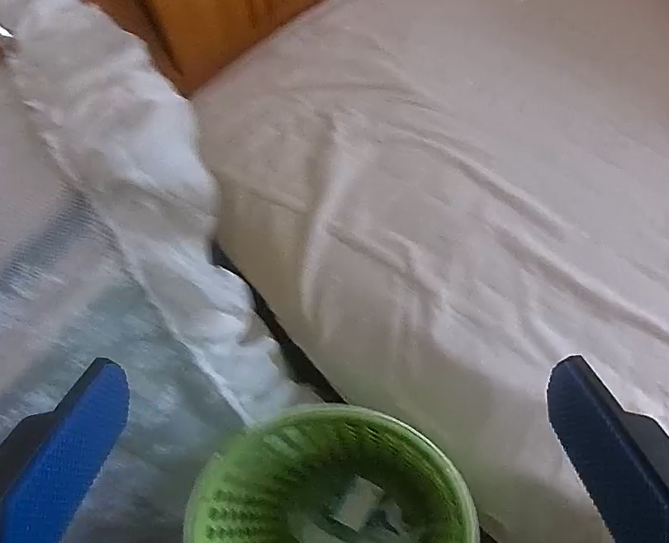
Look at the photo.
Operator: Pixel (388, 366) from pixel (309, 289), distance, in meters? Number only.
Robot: 0.130
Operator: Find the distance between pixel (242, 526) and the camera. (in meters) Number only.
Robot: 0.528
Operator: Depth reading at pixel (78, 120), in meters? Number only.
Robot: 0.289
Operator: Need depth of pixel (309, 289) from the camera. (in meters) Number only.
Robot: 0.587
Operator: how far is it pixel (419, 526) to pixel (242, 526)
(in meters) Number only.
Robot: 0.225
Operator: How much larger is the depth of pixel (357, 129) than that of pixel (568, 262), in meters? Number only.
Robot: 0.128
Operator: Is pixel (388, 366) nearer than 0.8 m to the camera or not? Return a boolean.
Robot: true
